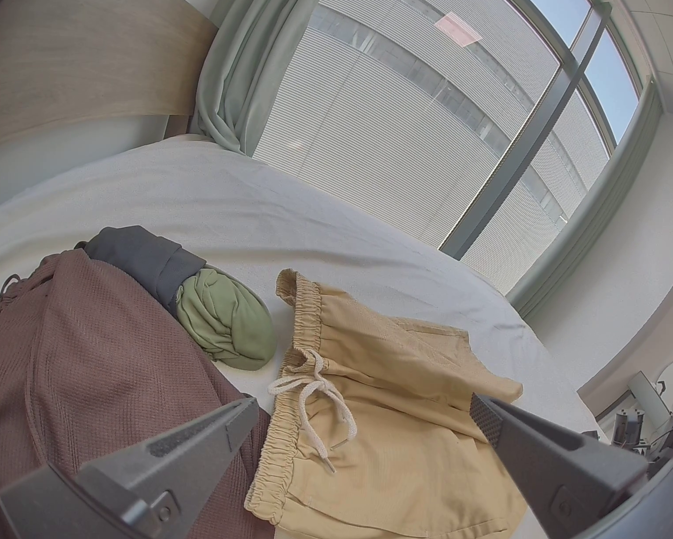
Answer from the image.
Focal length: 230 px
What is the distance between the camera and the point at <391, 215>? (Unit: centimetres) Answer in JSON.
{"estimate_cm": 130.9}
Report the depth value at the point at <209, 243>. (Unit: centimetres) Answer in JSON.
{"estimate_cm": 35.4}
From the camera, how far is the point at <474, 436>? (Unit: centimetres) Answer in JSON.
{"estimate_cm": 25.0}
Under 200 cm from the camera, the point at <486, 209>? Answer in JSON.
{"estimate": true}
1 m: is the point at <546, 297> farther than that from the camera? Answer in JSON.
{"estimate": true}
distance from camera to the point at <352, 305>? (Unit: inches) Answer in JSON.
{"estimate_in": 10.4}
